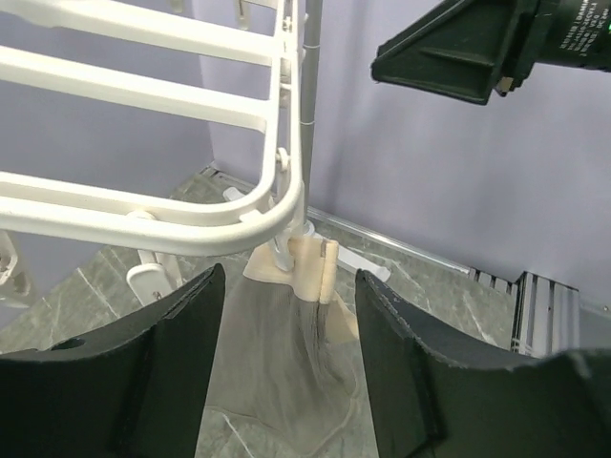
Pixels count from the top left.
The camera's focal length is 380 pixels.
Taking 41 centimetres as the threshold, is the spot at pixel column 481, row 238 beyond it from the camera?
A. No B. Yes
B
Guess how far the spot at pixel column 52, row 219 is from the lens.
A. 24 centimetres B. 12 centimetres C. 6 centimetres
B
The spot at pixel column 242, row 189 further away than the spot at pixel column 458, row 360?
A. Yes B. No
A
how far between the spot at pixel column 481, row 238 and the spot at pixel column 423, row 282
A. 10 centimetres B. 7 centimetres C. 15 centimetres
C
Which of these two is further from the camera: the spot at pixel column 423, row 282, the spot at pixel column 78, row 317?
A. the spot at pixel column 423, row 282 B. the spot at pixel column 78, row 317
A
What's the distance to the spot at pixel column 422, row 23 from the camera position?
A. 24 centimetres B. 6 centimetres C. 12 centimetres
A
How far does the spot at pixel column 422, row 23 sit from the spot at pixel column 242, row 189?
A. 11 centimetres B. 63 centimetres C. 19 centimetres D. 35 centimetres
B
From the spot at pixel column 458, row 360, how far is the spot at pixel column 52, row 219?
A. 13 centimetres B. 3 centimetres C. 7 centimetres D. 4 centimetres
A
